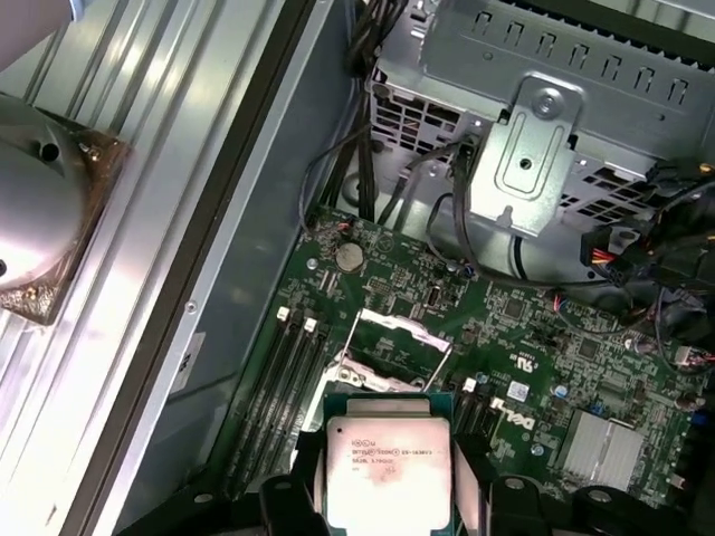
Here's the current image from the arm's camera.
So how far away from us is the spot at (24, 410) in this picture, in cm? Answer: roughly 34.8cm
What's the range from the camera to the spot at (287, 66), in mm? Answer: roughly 179mm
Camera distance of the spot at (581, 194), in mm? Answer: roughly 293mm
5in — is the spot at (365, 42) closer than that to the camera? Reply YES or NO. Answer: NO
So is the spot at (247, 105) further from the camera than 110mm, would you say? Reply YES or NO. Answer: YES
